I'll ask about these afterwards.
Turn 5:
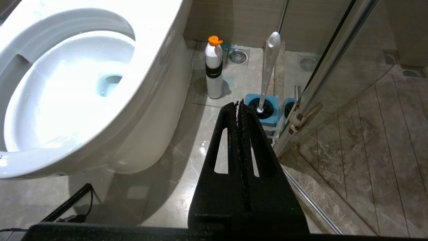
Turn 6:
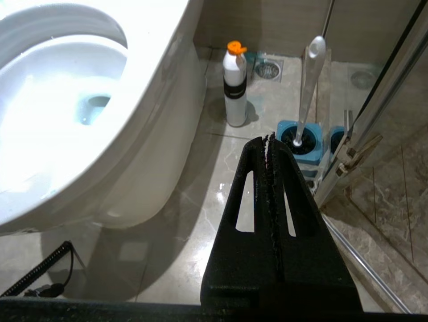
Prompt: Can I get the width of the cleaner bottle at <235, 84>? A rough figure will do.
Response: 6 cm

